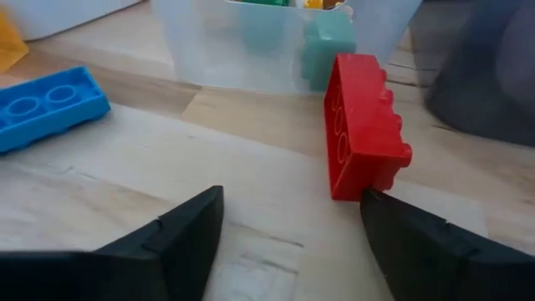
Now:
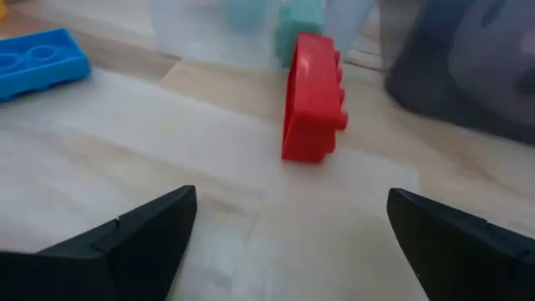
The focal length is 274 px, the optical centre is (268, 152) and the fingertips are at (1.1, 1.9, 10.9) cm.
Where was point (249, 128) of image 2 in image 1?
[284, 163]
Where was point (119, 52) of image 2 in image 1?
[137, 85]
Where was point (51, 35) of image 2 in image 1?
[70, 74]
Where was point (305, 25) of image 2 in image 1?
[337, 45]
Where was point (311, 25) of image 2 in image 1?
[345, 45]
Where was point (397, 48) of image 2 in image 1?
[438, 60]
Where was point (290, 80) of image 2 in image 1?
[329, 108]
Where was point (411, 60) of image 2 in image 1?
[456, 73]
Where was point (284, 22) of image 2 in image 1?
[311, 43]
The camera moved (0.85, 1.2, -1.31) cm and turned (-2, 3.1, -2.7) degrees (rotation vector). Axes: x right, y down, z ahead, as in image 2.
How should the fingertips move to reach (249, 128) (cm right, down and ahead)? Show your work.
Match in image 1: (284, 163)
Lens distortion: small
Corrected for the turn = (284, 163) rotated by (2, -3.1, 2.7) degrees = (269, 154)
Disparity in y = 154 - 128 = 26 px
Pixels from centre = 154 - 152 = 2 px
Depth = (focal length * move down - pixels from centre * move ahead) / disparity = (274 * 1.2 - 2 * (-1.31)) / 26 = (328.8 - (-2.62)) / 26 = 331.42 / 26 = 12.7 cm
Right of the camera = (x - centre x) * depth / focal length = (249 - 268) * 12.7 / 274 = -0.9 cm
Down from the camera = (y - centre y) * depth / focal length = (128 - 152) * 12.7 / 274 = -1.1 cm
From the fingertips = (right, down, depth) - fingertips = (-0.9, -1.1, 12.7) - (1.1, 1.9, 10.9) = (-2.0, -3.0, 1.8) cm
Between the fingers? no
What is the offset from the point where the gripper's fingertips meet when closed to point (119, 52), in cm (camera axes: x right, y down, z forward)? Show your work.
Match in image 1: (137, 85)
Lens distortion: small
Corrected for the turn = (137, 85) rotated by (2, -3.1, 2.7) degrees = (121, 66)
Disparity in y = 66 - 52 = 14 px
Pixels from centre = 66 - 152 = -86 px
Depth = (focal length * move down - pixels from centre * move ahead) / disparity = (274 * 1.2 - (-86) * (-1.31)) / 14 = (328.8 - 112.66) / 14 = 216.14 / 14 = 15.4 cm
Right of the camera = (x - centre x) * depth / focal length = (119 - 268) * 15.4 / 274 = -8.4 cm
Down from the camera = (y - centre y) * depth / focal length = (52 - 152) * 15.4 / 274 = -5.6 cm
From the fingertips = (right, down, depth) - fingertips = (-8.4, -5.6, 15.4) - (1.1, 1.9, 10.9) = (-9.5, -7.5, 4.5) cm
Between the fingers? no
